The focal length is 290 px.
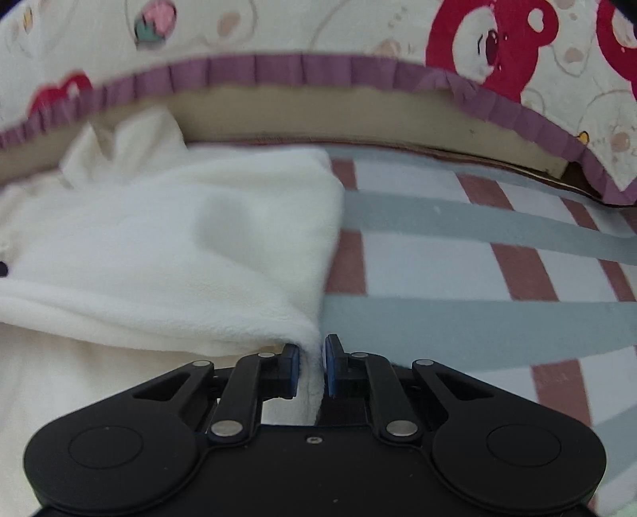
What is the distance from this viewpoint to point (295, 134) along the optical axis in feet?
1.16

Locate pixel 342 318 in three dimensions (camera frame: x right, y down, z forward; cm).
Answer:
(1.5, 3.1, 21.0)

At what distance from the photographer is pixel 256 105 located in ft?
1.05

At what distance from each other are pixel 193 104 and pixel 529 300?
438mm

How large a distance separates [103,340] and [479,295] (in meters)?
0.27

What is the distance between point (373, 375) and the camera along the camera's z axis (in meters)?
0.08

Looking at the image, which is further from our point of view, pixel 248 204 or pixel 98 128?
pixel 98 128

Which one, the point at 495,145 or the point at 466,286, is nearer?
the point at 466,286

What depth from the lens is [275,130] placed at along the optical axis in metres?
0.35

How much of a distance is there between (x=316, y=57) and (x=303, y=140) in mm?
112

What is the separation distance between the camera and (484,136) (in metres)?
0.34

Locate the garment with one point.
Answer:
(179,238)

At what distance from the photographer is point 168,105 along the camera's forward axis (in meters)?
0.31

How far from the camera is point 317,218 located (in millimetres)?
224

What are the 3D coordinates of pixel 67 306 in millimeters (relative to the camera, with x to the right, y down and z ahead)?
(-140, 17, 119)

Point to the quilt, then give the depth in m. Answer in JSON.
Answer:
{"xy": [358, 27], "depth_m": 0.239}

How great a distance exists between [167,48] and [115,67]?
0.09 meters

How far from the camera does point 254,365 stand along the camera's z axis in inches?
3.46

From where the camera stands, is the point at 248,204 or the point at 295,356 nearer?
the point at 295,356
